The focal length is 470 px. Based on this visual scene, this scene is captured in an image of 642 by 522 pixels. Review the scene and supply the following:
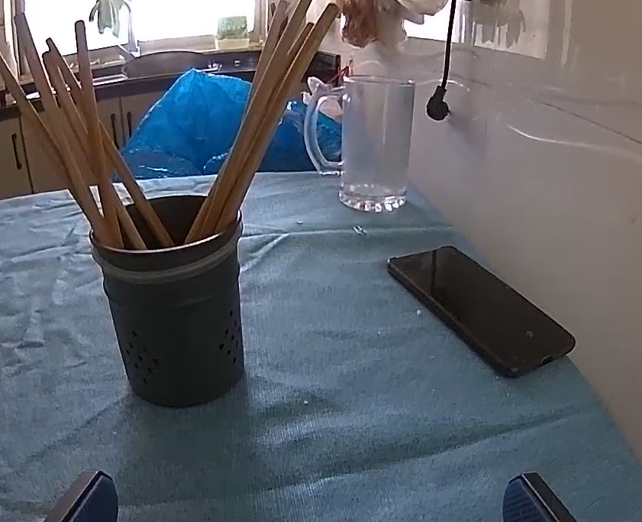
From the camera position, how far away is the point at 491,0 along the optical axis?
0.559 meters

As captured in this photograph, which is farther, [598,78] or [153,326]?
[598,78]

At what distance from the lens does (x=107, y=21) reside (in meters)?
1.532

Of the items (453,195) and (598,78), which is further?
(453,195)

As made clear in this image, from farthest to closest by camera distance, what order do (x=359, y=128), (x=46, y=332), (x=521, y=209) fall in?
(x=521, y=209) → (x=359, y=128) → (x=46, y=332)

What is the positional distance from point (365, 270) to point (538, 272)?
0.844 ft

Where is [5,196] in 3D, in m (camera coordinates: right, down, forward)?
(-1.128, -0.281, 1.415)

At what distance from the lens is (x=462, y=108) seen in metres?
0.692

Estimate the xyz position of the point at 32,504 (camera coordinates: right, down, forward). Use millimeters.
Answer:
(-146, 116, 178)

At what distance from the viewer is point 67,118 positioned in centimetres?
21.7

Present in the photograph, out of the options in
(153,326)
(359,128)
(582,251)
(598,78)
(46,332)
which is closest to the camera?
(153,326)

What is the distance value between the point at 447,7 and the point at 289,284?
1.855ft

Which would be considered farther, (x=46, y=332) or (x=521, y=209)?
(x=521, y=209)

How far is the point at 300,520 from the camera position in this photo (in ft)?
0.619

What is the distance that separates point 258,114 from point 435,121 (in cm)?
61.6

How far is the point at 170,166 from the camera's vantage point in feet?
2.718

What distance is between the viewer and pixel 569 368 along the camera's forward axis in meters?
0.296

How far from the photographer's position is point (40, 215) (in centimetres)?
52.1

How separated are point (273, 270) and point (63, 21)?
2.086 meters

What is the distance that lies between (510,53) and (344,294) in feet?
1.379

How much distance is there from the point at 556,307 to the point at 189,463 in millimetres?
441

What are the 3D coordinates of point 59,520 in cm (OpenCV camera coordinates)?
(-5.4, 5.1, 7.4)

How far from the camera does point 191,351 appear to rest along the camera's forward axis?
237 mm
